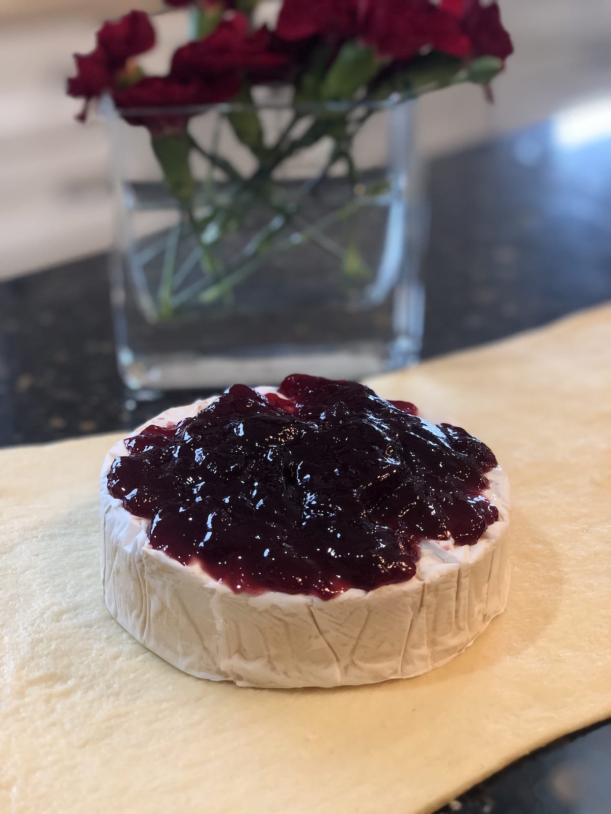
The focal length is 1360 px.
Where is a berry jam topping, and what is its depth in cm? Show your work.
Pixel: (304, 488)
Endpoints: (108, 485), (487, 485)
Size in pixels = 487 - 108 = 379 px
Actual size ≈ 11.2 cm
Depth = focal length · actual size / size in pixels = 1360 · 11.2 / 379 = 40.2 cm
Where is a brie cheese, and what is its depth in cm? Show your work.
Pixel: (302, 618)
Endpoints: (107, 596), (495, 615)
Size in pixels = √((495 - 107)² + (615 - 596)²) = 388 px
Actual size ≈ 11.2 cm
Depth = focal length · actual size / size in pixels = 1360 · 11.2 / 388 = 39.3 cm
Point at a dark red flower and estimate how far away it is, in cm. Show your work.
Pixel: (169, 99)
Endpoints: (117, 108), (238, 88)
Size in pixels = √((238 - 117)² + (108 - 88)²) = 123 px
Actual size ≈ 4.5 cm
Depth = focal length · actual size / size in pixels = 1360 · 4.5 / 123 = 49.8 cm
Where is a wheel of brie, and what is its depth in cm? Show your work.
Pixel: (302, 537)
Endpoints: (104, 531), (504, 544)
Size in pixels = √((504 - 104)² + (544 - 531)²) = 400 px
Actual size ≈ 11.7 cm
Depth = focal length · actual size / size in pixels = 1360 · 11.7 / 400 = 39.8 cm
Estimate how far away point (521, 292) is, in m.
0.68
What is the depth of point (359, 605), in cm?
38.2
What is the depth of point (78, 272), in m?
0.70
